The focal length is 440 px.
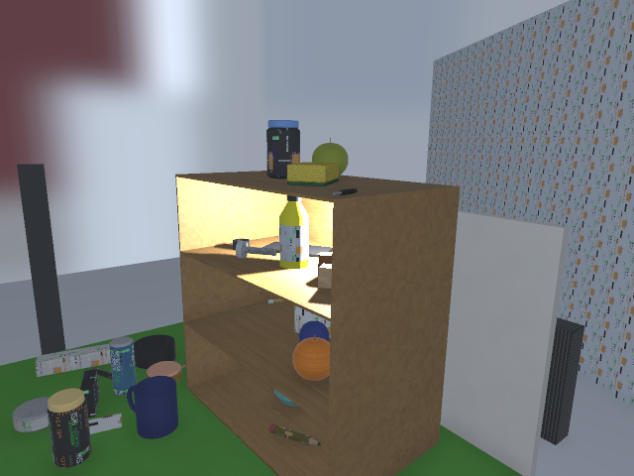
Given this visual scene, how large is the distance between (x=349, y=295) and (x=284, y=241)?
26.8 centimetres

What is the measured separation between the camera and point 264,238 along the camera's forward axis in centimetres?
116.2

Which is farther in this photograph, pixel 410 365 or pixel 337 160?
pixel 337 160

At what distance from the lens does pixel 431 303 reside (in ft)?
2.65

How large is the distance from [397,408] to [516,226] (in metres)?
0.39

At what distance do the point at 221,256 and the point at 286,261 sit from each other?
0.574 feet

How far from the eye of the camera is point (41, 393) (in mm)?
1074

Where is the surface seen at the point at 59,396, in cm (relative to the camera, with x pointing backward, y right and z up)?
(-83.1, -48.4, -29.8)

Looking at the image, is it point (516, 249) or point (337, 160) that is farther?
point (337, 160)

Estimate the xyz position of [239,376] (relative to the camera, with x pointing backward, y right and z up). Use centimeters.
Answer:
(-115.3, -20.3, -36.2)

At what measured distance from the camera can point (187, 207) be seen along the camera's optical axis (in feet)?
3.32

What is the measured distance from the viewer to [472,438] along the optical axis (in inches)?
35.90

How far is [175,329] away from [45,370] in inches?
15.16

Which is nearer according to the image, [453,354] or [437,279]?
[437,279]

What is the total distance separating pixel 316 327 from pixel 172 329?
2.395 ft

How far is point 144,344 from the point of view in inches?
49.45

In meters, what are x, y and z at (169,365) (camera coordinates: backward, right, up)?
(-1.144, -0.382, -0.330)

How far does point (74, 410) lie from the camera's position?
2.680 feet

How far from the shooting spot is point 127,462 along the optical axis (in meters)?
0.85

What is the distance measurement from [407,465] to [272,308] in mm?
487

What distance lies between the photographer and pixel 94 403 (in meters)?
0.98
